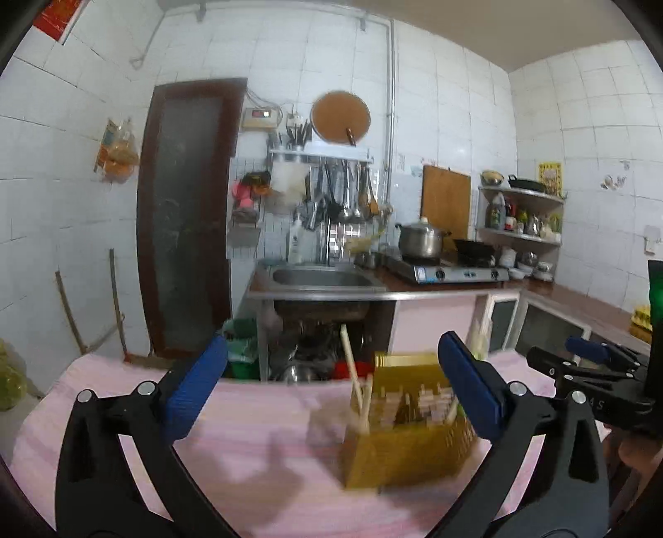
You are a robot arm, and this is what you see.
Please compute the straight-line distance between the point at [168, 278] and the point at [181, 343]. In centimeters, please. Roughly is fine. approximately 47 centimeters
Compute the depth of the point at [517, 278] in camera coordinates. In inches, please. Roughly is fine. approximately 57 inches
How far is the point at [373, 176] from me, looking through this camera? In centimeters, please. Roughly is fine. approximately 150 centimeters
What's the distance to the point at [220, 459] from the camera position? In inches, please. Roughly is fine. approximately 9 inches
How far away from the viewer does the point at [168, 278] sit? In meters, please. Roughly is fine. approximately 1.39 meters
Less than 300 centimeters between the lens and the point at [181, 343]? yes
